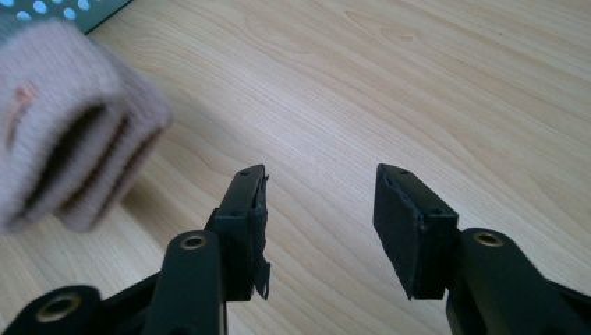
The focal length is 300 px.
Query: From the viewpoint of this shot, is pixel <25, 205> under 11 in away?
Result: Yes.
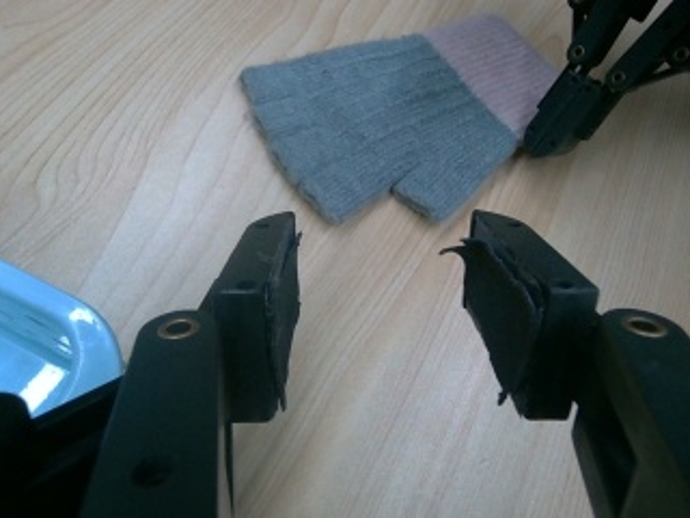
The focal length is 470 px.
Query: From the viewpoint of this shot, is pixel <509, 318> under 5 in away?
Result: Yes.
